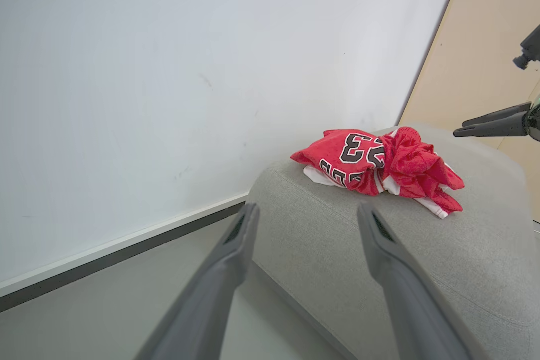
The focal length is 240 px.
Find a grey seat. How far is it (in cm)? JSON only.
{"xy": [472, 248], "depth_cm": 37.9}
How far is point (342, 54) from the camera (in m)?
0.855
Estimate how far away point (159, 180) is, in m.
0.573
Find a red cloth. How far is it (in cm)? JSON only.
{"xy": [359, 158], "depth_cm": 40.3}
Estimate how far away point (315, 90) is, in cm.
84.2
